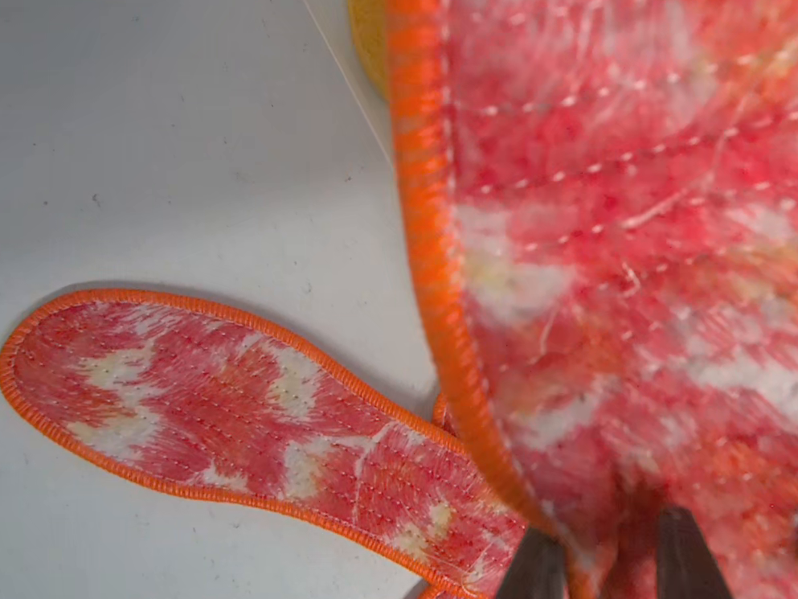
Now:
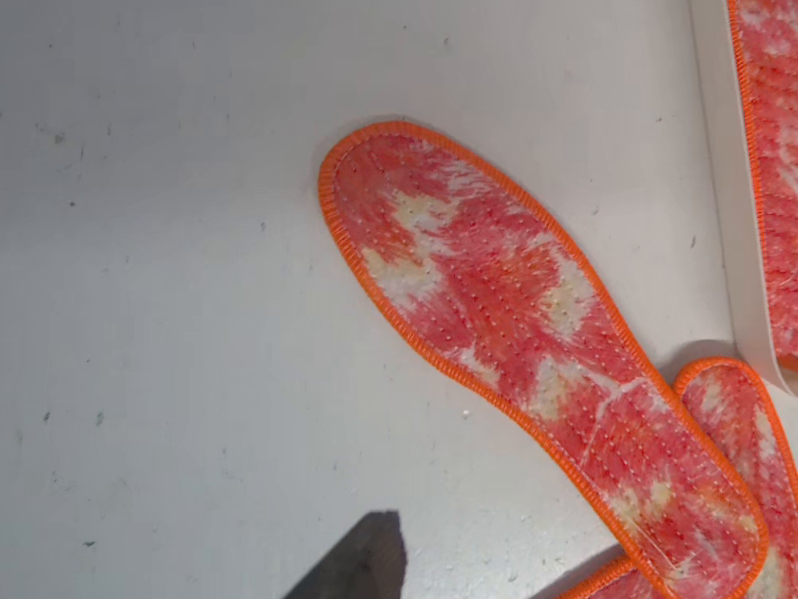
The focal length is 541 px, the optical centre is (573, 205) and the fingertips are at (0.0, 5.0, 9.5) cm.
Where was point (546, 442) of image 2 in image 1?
[313, 517]
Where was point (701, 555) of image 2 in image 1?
[491, 551]
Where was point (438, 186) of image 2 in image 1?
[126, 337]
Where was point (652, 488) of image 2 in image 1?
[431, 513]
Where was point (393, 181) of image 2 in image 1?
[77, 351]
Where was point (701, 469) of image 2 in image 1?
[472, 478]
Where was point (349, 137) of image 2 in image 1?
[17, 329]
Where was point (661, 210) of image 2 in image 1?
[379, 258]
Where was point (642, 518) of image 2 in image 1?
[429, 544]
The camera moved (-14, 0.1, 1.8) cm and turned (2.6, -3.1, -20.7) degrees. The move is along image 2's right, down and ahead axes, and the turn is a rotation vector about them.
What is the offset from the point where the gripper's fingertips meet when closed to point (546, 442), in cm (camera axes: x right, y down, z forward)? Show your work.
Same point in image 1: (313, 517)
Lens distortion: small
With the camera's turn undone = (313, 517) rotated by (-2.6, 3.1, 20.7) degrees = (246, 433)
Shift in x = 246 - 546 = -300 px
Pixels from centre = 246 - 573 = -327 px
Depth = (focal length · move right - pixels from centre · move ahead) / shift = (541 · (-14) - (-327) · 1.8) / (-300) = (-7574 - (-588.6)) / (-300) = -6985.4 / (-300) = 23.3 cm
Right of the camera ≈ -1.2 cm
Down from the camera ≈ 9.5 cm
From the fingertips = (right, down, depth) - fingertips = (-1.2, 9.5, 23.3) - (0.0, 5.0, 9.5) = (-1.2, 4.5, 13.8) cm
Is that point where the fingertips would close? no
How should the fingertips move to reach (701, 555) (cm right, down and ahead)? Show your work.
Same point in image 1: (491, 551)
Lens distortion: small
With the camera's turn undone = (491, 551) rotated by (-2.6, 3.1, 20.7) degrees = (395, 534)
Shift in x = 395 - 701 = -306 px
Pixels from centre = 395 - 573 = -178 px
Depth = (focal length · move right - pixels from centre · move ahead) / shift = (541 · (-14) - (-178) · 1.8) / (-306) = (-7574 - (-320.4)) / (-306) = -7253.6 / (-306) = 23.7 cm
Right of the camera ≈ 5.5 cm
Down from the camera ≈ 14.3 cm
From the fingertips = (right, down, depth) - fingertips = (5.5, 14.3, 23.7) - (0.0, 5.0, 9.5) = (5.5, 9.3, 14.2) cm
Is that point where the fingertips would close? no
